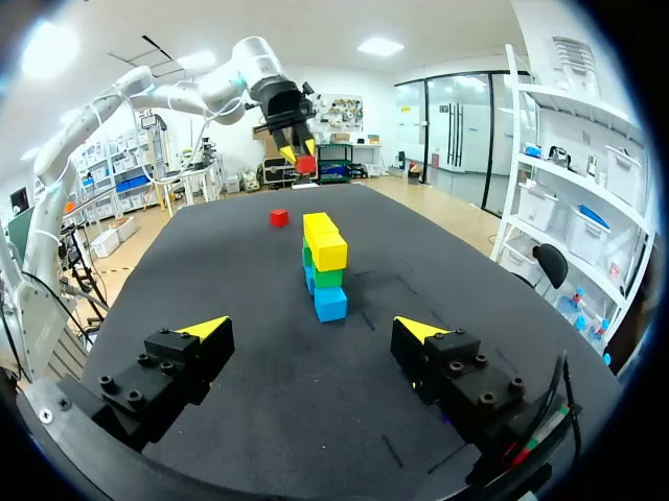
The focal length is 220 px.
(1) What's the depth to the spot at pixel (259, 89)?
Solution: About 364 millimeters.
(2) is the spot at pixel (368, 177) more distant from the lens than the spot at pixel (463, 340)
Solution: Yes.
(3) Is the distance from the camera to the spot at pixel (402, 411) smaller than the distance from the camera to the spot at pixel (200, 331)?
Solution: No.
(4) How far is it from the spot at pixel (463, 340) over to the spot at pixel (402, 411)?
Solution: About 131 millimeters.
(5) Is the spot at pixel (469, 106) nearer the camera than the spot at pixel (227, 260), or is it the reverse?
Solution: The spot at pixel (227, 260).
